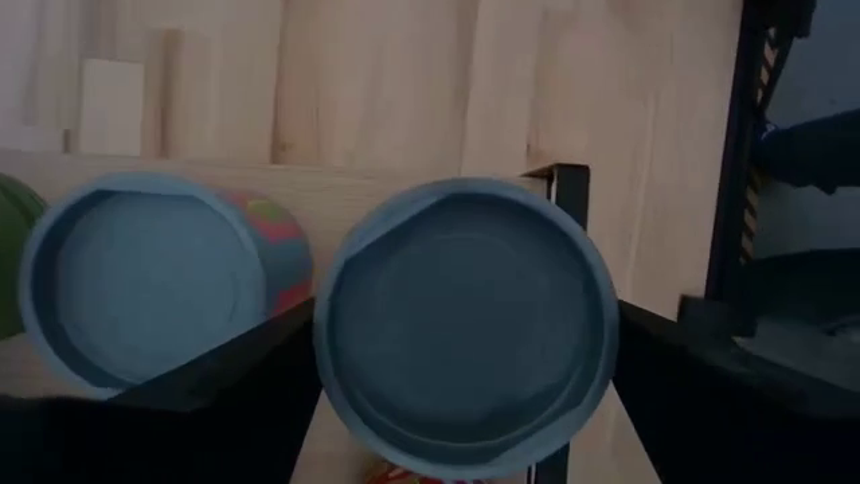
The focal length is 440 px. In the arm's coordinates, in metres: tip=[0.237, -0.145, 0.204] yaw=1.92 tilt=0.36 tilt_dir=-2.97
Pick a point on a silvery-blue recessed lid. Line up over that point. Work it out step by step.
Silvery-blue recessed lid: at (466, 315)
Going straight down, the gripper lands at: (473, 321)
Gap right in the picture ≈ -0.002 m
Gap up in the picture ≈ 0.002 m
Picture right, in the arm's axes = (cos(yaw), sin(yaw)) = (cos(1.92), sin(1.92)) = (-0.342, 0.940)
Picture up, in the arm's axes = (-sin(yaw), cos(yaw)) = (-0.940, -0.342)
Move = gap right × picture right + gap up × picture up = -0.002 × (-0.342, 0.940) + 0.002 × (-0.940, -0.342) = (-0.001, -0.003) m
Goal = tip + move = (0.237, -0.145) + (-0.001, -0.003) = (0.236, -0.148) m
Distance to move = √((-0.001)² + (-0.003)²) = 0.003 m
Lined up already (within 0.02 m)? 0.003 < 0.02, so yes
